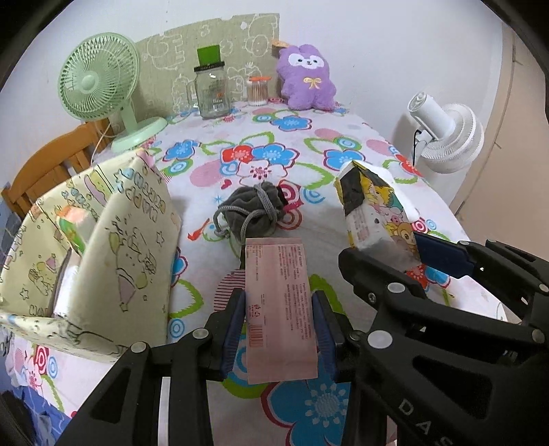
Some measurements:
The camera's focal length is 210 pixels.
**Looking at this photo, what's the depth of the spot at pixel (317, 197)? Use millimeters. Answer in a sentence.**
The estimated depth of the spot at pixel (317, 197) from the camera is 230 mm.

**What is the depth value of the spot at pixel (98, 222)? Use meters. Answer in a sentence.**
From the viewpoint of this photo, the spot at pixel (98, 222) is 0.085 m away.

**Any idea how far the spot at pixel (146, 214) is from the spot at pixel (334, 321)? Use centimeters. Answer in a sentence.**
The vector from the spot at pixel (146, 214) to the spot at pixel (334, 321) has a length of 14.0 cm.

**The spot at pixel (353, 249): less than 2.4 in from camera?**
No

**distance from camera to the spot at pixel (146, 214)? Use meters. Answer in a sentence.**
The spot at pixel (146, 214) lies at roughly 0.133 m from the camera.

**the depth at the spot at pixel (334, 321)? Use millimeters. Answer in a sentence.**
From where the picture was taken, the spot at pixel (334, 321) is about 83 mm away.

